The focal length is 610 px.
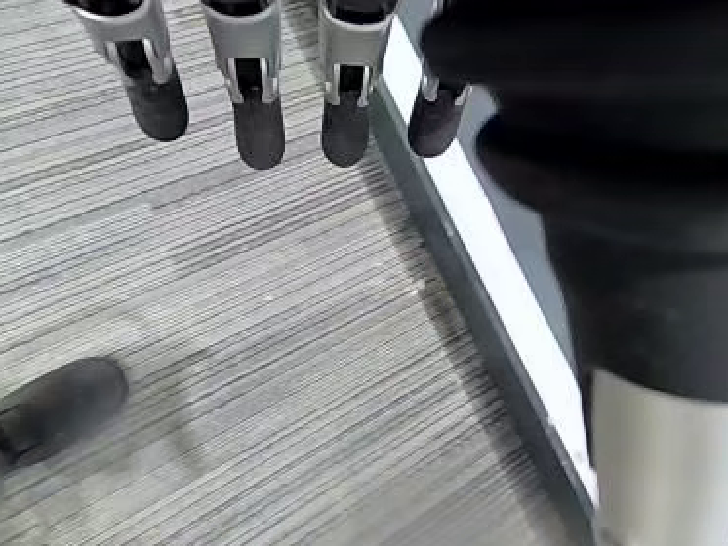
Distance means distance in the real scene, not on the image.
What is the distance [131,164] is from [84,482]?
0.28 m

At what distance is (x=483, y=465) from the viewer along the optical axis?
630 mm

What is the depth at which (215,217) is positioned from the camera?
579mm

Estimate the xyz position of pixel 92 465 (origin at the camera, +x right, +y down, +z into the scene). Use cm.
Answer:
(-23.1, 16.3, 52.1)

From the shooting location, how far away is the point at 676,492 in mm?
74

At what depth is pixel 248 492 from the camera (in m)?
0.56

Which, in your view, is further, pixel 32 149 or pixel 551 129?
pixel 32 149

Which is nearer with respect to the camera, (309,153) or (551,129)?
(551,129)

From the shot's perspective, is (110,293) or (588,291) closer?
(588,291)

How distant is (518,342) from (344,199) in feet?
0.73

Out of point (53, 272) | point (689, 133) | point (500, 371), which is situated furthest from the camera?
point (500, 371)

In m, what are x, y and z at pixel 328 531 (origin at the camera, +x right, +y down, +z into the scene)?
(-0.033, 0.238, 0.574)

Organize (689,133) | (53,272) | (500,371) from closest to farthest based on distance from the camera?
(689,133), (53,272), (500,371)

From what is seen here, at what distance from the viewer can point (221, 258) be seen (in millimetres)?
575

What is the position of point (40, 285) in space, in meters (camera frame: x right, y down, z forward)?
(-0.281, 0.011, 0.523)

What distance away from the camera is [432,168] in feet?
1.75

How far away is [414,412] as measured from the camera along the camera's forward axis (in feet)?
2.02

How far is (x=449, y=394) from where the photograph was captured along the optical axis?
0.63 metres

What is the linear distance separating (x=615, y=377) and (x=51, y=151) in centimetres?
57.3

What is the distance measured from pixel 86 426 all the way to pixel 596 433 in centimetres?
50.9

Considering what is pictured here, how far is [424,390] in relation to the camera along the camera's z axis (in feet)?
2.04

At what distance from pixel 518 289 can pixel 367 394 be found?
18.0 cm

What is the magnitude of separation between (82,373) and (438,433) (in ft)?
1.11
